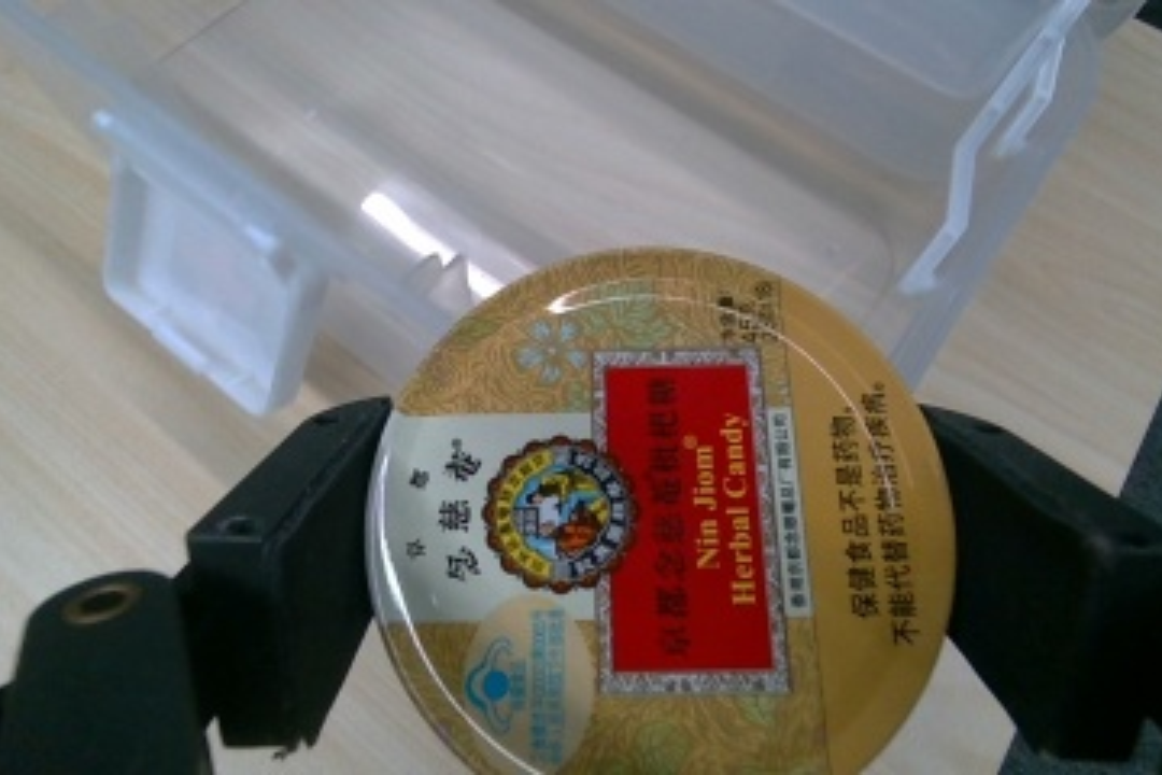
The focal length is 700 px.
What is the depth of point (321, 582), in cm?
7.2
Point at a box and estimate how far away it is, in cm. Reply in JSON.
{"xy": [376, 153], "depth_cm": 29.1}
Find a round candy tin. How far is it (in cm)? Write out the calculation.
Pixel: (663, 524)
Opposite edges: (372, 510), (950, 510)
Size in the image = 950 - 372 = 578 px
True size ≈ 6.5 cm
Depth = focal length * true size / size in the image = 700 * 6.5 / 578 = 7.9 cm
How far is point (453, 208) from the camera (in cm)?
28.3
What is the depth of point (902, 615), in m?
0.075
